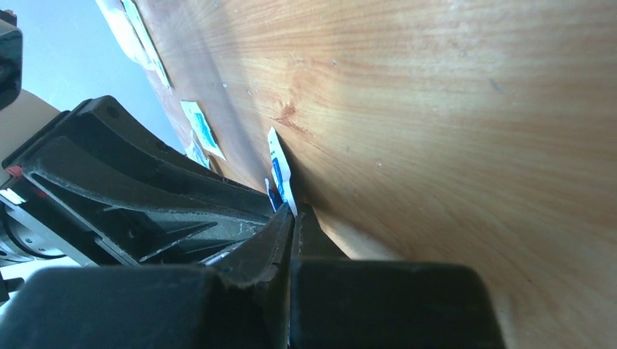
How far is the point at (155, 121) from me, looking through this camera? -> Roughly 71.7 cm.
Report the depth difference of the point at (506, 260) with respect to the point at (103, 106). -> Roughly -10.5 cm.
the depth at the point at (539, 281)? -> Roughly 6.1 cm.
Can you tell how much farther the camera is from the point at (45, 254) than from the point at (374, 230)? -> Roughly 7.2 cm.
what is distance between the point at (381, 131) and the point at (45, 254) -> Roughly 20.9 cm.
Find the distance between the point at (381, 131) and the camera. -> Roughly 8.0 cm.
